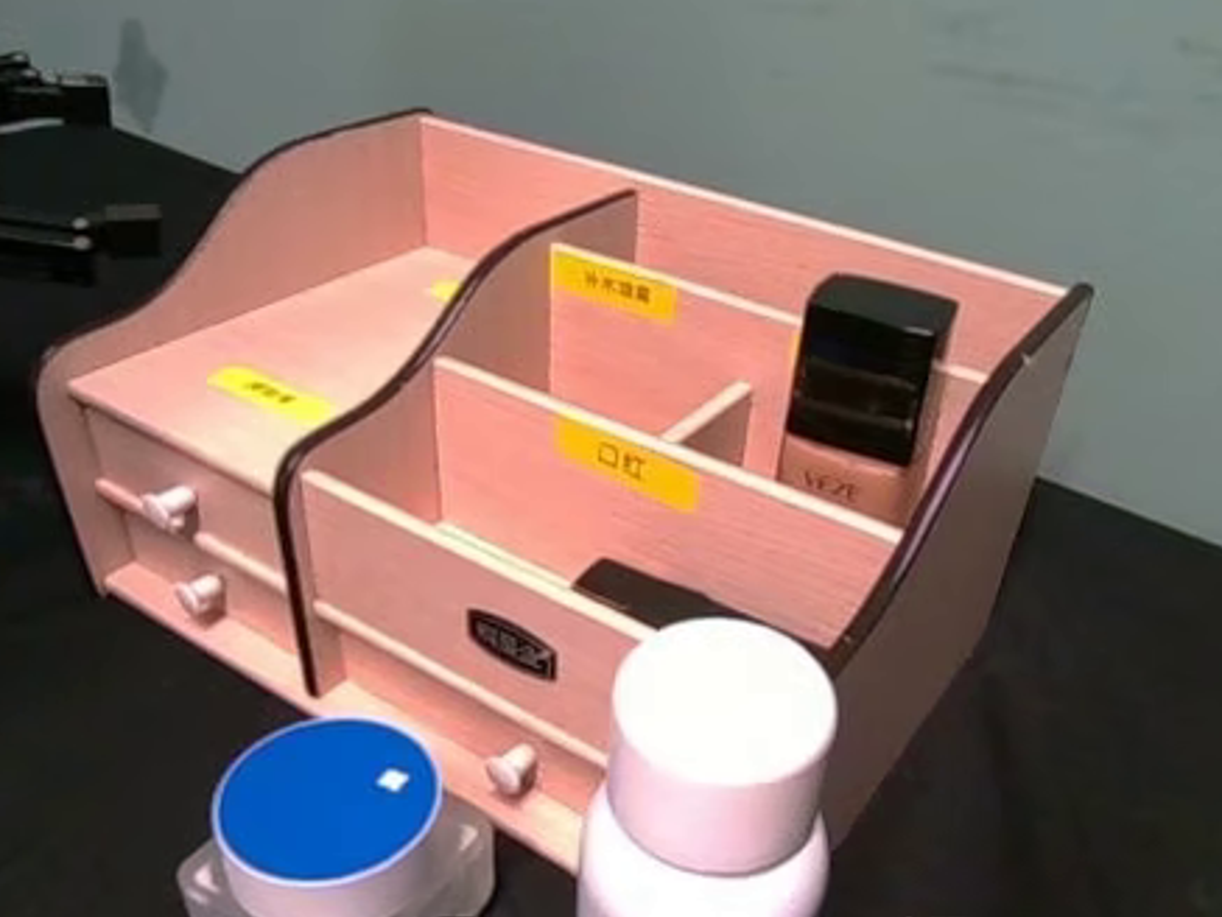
Could a parallel gripper set to 3 cm close around the blue lid? Return a boolean. -> False
